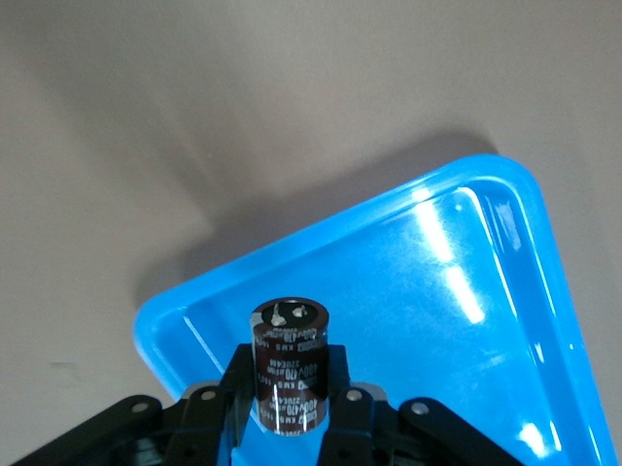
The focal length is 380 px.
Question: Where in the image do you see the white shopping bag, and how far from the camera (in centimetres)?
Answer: I don't see any white shopping bag in this image.

